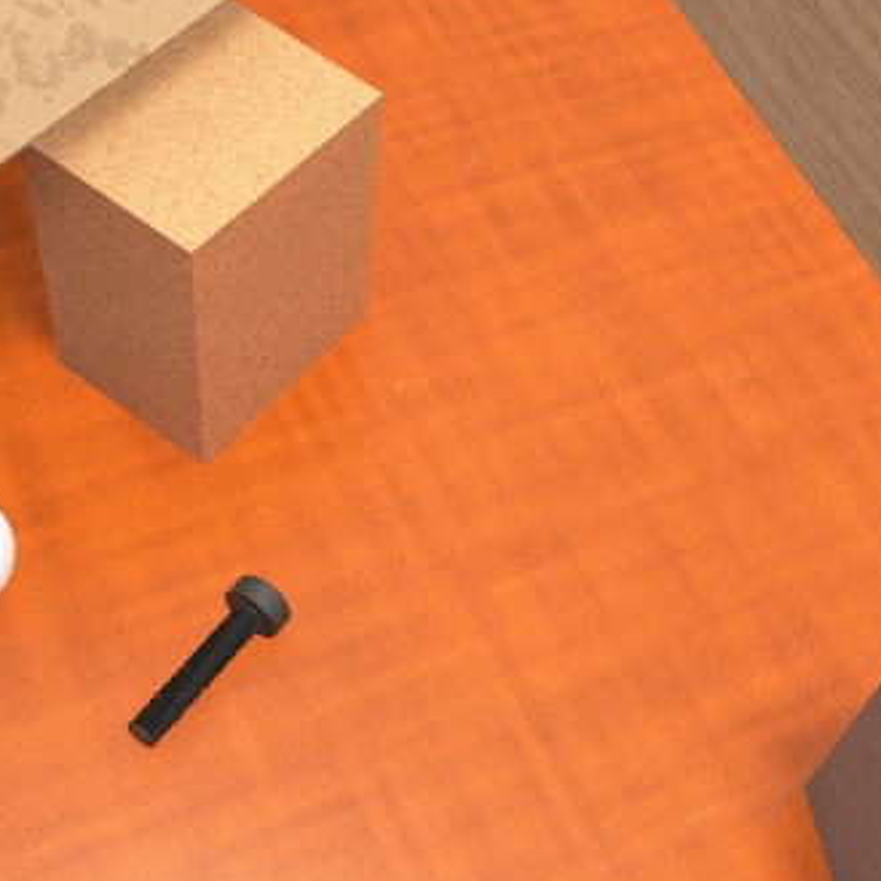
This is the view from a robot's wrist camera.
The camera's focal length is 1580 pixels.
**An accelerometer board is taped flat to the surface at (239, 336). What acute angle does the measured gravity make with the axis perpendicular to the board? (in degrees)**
90 degrees

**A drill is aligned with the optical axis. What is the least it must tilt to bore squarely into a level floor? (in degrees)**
35 degrees

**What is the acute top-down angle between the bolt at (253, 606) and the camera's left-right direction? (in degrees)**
55 degrees

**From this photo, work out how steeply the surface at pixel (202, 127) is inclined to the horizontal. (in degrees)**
0 degrees

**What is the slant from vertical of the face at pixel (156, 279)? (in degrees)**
0 degrees

